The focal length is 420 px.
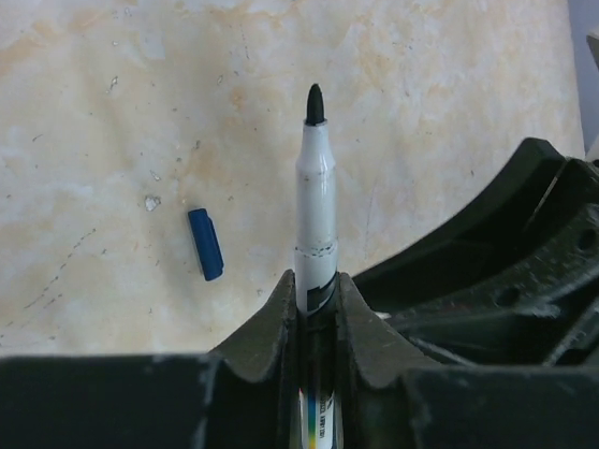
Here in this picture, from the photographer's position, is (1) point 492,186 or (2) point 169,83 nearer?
(1) point 492,186

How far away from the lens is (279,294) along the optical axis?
120mm

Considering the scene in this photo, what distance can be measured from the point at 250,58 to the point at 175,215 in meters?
0.111

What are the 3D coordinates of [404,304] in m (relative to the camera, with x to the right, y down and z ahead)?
(0.052, 0.040, 0.207)

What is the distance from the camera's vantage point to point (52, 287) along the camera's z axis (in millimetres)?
210

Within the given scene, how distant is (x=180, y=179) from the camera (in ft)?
0.805

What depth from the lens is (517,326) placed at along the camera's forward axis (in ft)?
0.504

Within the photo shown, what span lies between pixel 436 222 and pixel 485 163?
0.102m

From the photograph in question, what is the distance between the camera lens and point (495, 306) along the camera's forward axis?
0.152m

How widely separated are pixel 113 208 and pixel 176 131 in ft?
0.184

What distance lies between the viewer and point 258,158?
0.275 meters

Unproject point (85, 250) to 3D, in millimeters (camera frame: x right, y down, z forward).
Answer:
(-110, 14, 218)

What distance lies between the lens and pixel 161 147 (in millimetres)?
239

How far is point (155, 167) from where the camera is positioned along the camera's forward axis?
23.7 centimetres

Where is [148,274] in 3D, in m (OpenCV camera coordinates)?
(-0.084, 0.028, 0.237)

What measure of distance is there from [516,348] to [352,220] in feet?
0.580

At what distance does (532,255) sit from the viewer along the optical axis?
0.492 ft

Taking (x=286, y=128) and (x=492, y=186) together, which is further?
(x=286, y=128)

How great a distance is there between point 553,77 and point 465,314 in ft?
1.614

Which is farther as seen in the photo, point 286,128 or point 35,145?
point 286,128

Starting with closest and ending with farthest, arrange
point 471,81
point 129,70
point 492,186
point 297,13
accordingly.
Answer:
point 492,186
point 129,70
point 297,13
point 471,81

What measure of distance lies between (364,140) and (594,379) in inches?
12.12

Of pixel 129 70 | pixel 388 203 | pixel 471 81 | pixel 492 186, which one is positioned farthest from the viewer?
pixel 471 81
